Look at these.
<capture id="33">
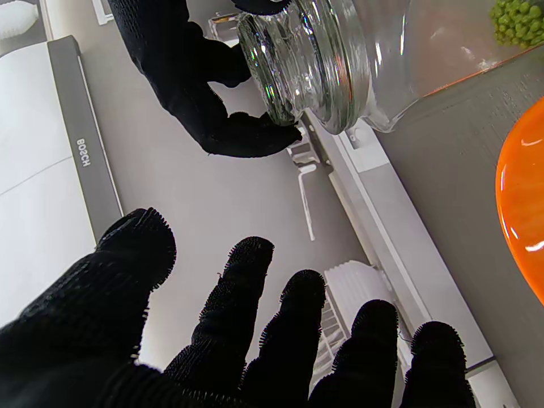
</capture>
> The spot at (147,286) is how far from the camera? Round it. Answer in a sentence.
The spot at (147,286) lies at roughly 7 centimetres from the camera.
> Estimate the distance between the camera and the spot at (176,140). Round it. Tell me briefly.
The spot at (176,140) is at a depth of 52 centimetres.
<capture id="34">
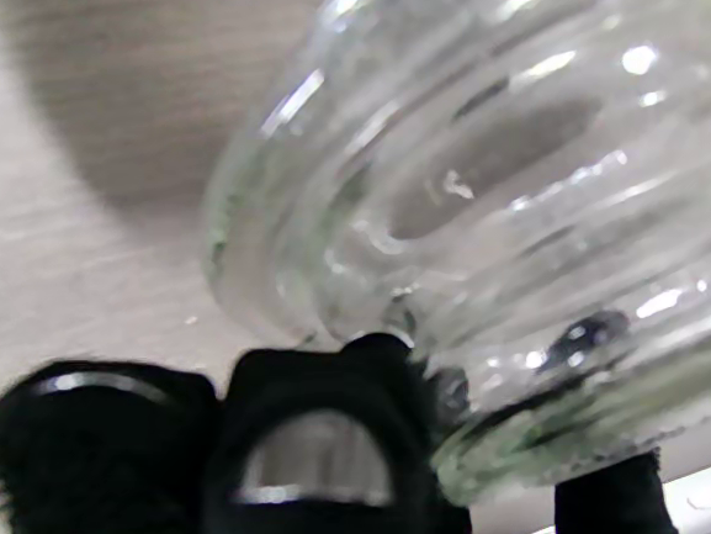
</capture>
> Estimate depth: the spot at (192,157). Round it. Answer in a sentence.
The z-distance from the camera to the spot at (192,157) is 11 centimetres.
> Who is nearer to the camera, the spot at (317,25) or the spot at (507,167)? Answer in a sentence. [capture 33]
Weighing the spot at (317,25) against the spot at (507,167) for camera distance, the nearer is the spot at (317,25).
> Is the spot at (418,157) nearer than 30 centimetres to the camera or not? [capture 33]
No
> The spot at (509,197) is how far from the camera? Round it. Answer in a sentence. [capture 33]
The camera is separated from the spot at (509,197) by 19 centimetres.
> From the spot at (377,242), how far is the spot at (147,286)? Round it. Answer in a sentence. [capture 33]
In the real scene, the spot at (377,242) and the spot at (147,286) are separated by 45 centimetres, point to point.
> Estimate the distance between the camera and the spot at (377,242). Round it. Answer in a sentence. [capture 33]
The range from the camera to the spot at (377,242) is 48 centimetres.
